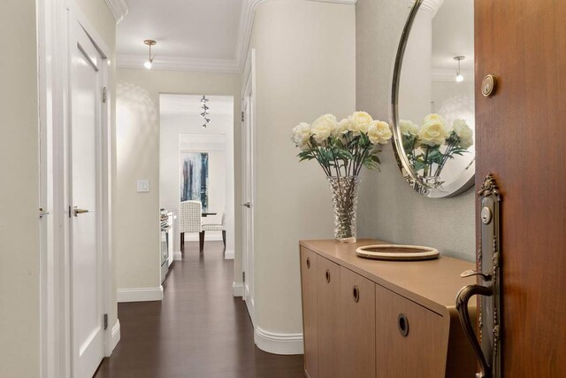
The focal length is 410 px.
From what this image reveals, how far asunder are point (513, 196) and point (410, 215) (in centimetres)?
139

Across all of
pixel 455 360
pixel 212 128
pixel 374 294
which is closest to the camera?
pixel 455 360

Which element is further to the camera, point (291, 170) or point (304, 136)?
point (291, 170)

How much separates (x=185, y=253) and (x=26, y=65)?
6445mm

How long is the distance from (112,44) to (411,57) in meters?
2.11

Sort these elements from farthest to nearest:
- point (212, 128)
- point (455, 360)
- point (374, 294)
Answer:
point (212, 128)
point (374, 294)
point (455, 360)

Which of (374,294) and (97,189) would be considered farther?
(97,189)

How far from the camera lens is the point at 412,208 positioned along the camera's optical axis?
73.4 inches

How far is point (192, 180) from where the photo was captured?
9406 mm

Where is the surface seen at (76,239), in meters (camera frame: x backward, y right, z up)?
(-2.12, -1.08, -0.26)

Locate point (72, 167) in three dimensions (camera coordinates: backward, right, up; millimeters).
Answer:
(-2059, -1063, 107)

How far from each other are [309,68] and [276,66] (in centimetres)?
22

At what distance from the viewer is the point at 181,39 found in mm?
3752

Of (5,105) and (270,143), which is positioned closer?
(5,105)

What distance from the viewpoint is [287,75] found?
265cm

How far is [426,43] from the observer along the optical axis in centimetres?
172

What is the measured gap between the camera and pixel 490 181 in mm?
567

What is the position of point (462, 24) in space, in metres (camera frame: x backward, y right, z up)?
(-1.47, 0.65, 0.59)

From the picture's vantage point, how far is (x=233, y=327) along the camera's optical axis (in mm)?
3223

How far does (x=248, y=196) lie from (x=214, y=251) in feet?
13.0

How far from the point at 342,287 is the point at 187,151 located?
8.29 m

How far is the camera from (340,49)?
8.79 ft

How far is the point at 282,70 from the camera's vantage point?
2.64 metres
